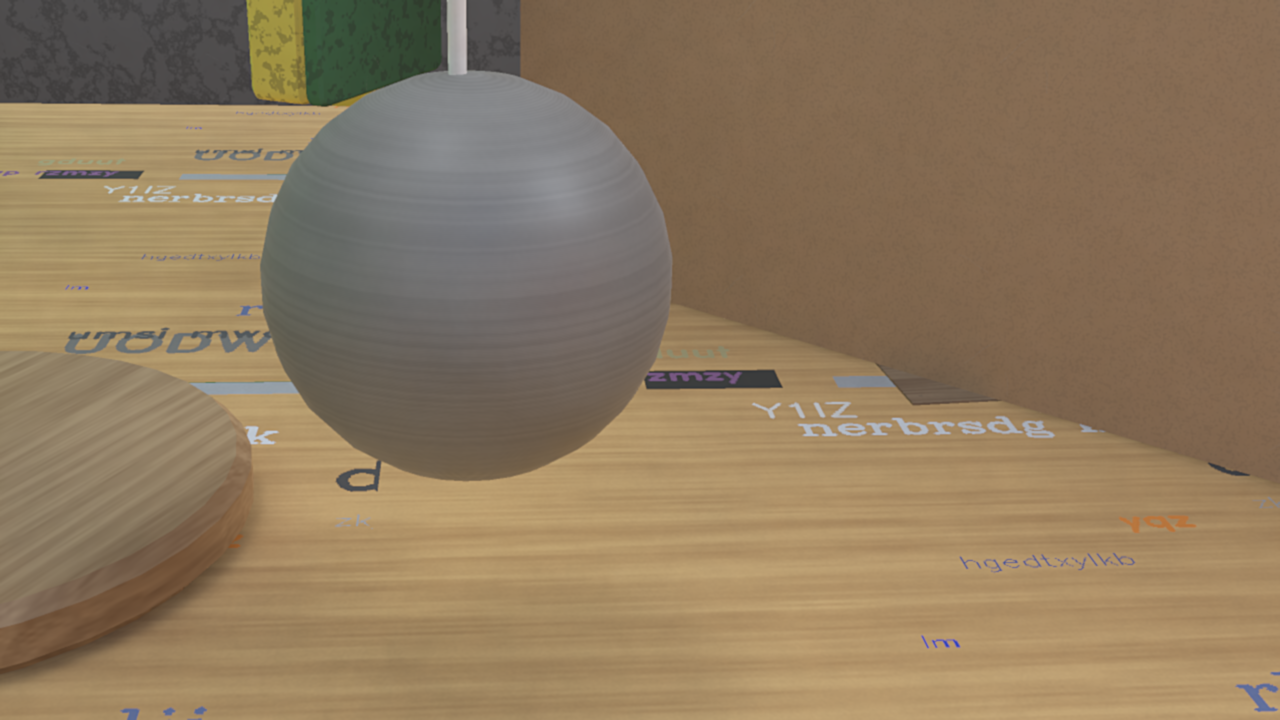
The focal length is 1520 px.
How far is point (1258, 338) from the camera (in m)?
0.353
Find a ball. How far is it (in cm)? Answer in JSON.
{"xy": [466, 275], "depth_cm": 21.6}
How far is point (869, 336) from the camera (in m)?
0.422
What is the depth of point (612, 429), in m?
0.378
